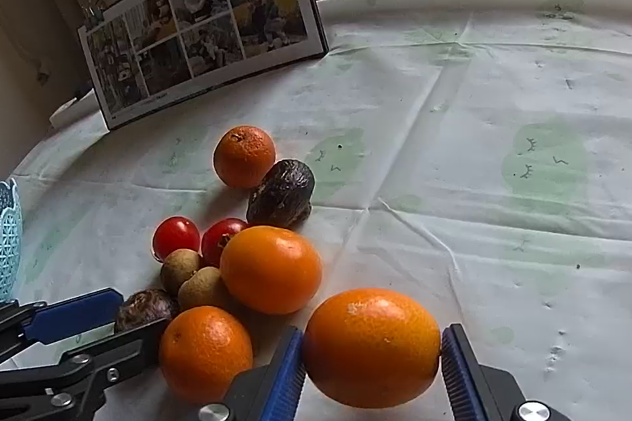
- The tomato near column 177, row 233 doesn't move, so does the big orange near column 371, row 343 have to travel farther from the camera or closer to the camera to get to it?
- farther
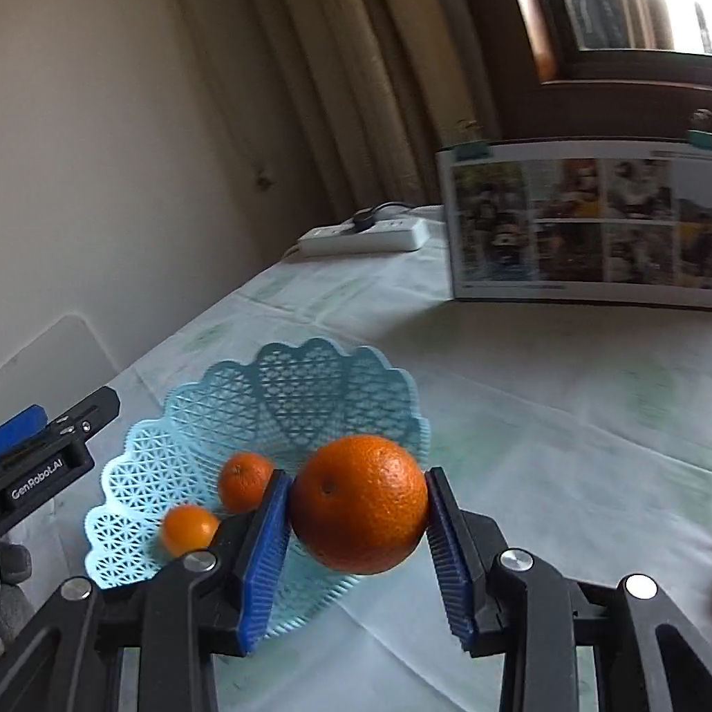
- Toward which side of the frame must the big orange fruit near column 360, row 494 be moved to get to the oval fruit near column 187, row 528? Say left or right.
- left
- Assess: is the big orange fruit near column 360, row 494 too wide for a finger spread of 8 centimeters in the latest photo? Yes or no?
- no
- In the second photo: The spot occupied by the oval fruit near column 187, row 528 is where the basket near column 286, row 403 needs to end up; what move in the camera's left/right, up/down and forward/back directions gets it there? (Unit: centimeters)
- left 4.7 centimeters, down 6.7 centimeters, back 8.6 centimeters
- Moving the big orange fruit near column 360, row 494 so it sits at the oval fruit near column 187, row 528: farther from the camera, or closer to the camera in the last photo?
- farther
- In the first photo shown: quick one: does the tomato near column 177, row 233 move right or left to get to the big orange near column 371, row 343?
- right
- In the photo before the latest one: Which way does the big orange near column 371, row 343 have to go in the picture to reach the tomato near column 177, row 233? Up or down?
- up
